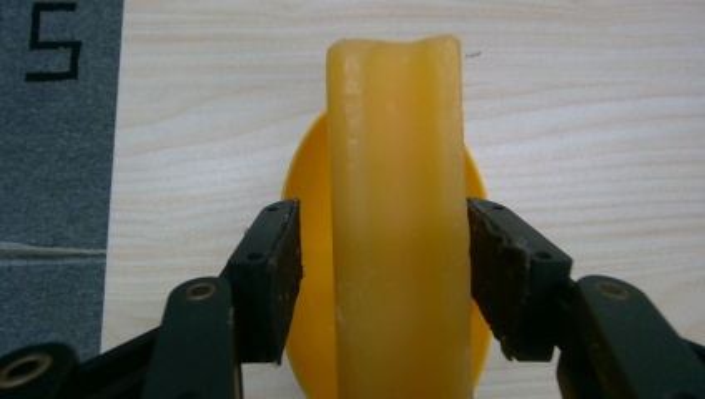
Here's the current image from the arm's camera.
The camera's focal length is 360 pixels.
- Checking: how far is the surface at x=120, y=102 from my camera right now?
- 19.1 cm
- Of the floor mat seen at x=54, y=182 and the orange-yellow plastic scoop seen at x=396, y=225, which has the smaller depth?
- the orange-yellow plastic scoop
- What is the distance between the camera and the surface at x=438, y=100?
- 8.7 cm
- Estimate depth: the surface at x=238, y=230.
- 18.3 cm
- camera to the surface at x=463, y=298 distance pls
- 8.4 cm
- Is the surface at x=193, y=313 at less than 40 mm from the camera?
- no
